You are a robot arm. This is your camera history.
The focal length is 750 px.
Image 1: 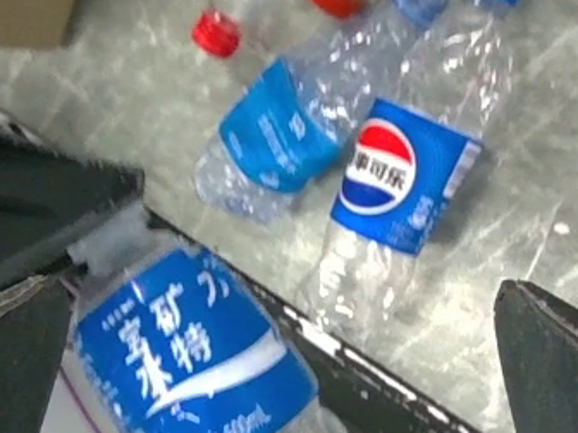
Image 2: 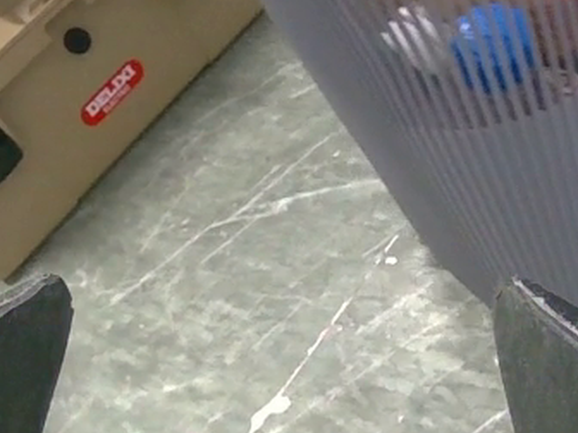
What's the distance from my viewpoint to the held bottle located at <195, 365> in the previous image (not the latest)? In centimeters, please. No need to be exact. 24 centimetres
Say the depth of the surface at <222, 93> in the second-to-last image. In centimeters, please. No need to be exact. 54 centimetres
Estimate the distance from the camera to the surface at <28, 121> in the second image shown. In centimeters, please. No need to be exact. 65 centimetres
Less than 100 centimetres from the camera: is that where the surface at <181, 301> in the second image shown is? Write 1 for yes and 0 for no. 1
